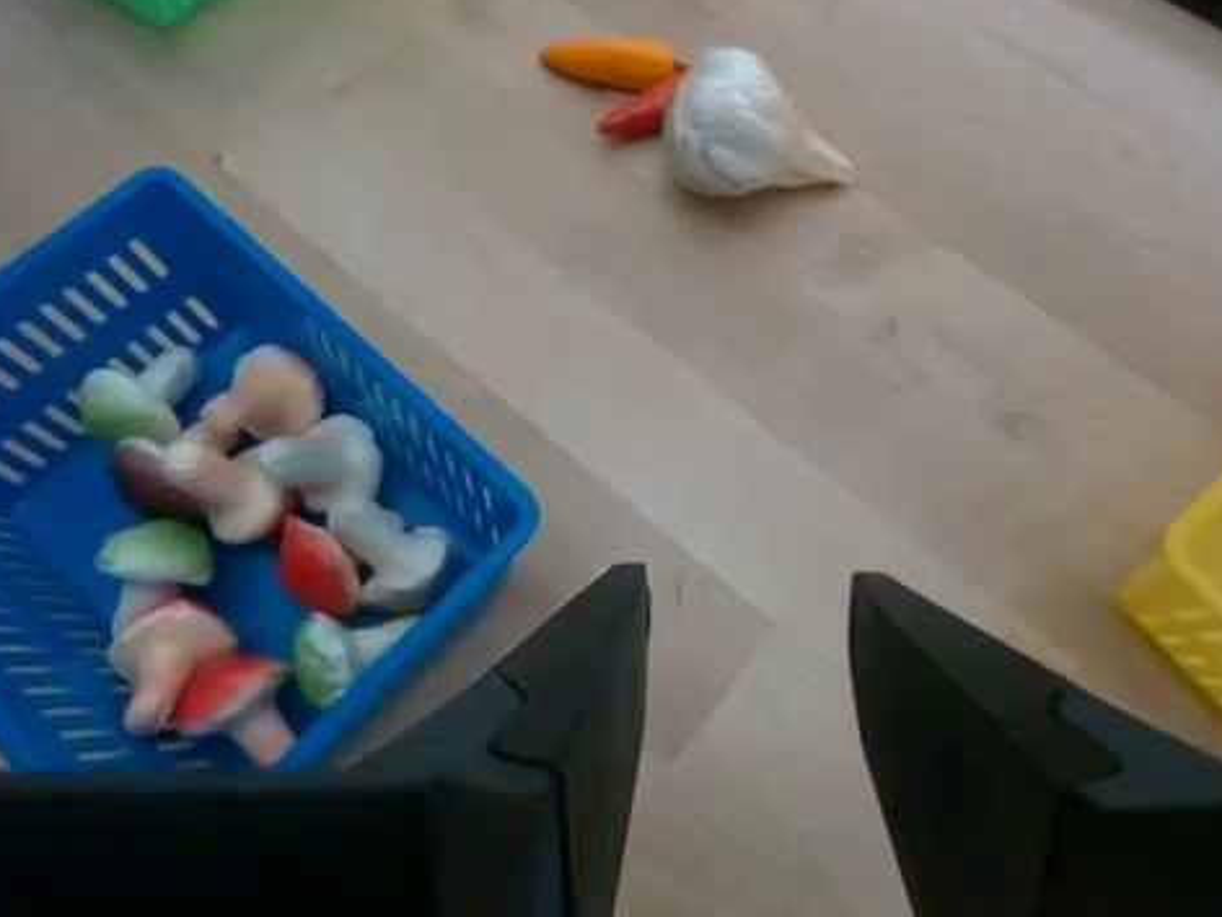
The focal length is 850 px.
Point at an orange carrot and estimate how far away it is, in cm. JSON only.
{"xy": [612, 63], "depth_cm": 30.7}
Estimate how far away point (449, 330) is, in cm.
27.7
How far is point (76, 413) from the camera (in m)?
0.247
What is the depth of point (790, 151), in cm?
27.6
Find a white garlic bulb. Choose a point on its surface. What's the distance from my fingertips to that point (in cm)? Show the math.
Where the fingertips would meet: at (758, 601), depth ≈ 10.9 cm
White garlic bulb: at (744, 143), depth ≈ 26.6 cm
Forward = object depth − fingertip depth = 26.6 − 10.9 = 15.7 cm
Right of the fingertips ≈ 1.1 cm
Down from the fingertips ≈ -11.7 cm
Distance = √(forward² + right² + down²) = √(15.7² + 1.1² + (-11.7)²) = 19.6 cm
